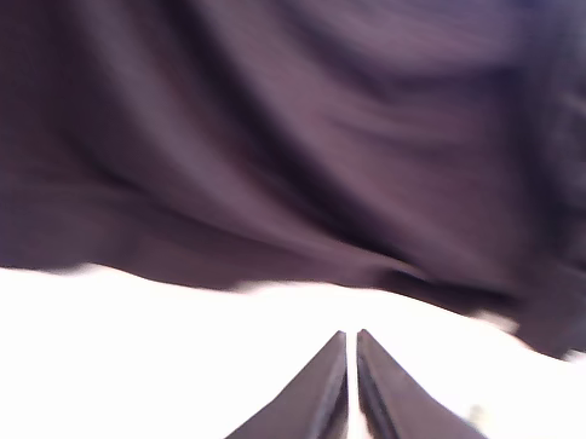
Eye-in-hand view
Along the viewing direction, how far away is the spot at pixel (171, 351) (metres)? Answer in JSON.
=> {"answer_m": 0.394}
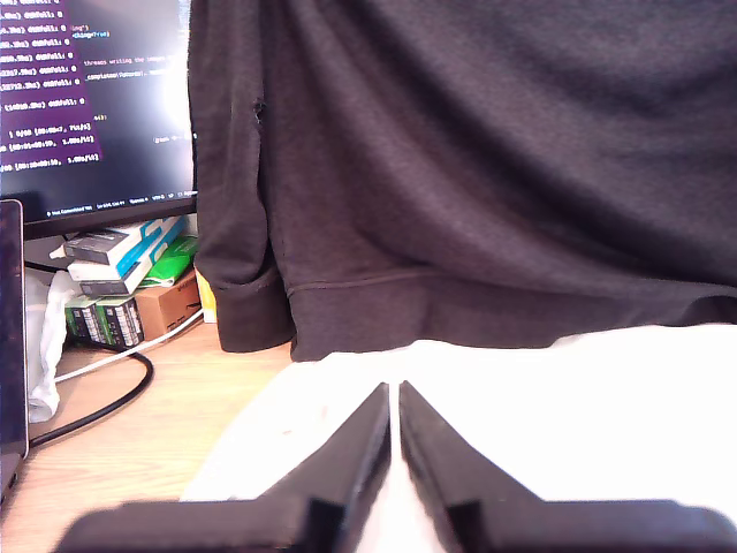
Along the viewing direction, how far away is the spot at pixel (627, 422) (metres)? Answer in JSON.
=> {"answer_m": 0.388}
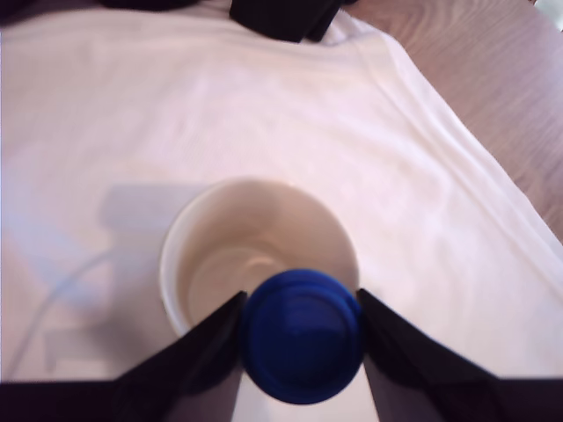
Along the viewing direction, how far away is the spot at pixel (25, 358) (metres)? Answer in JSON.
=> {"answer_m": 0.221}
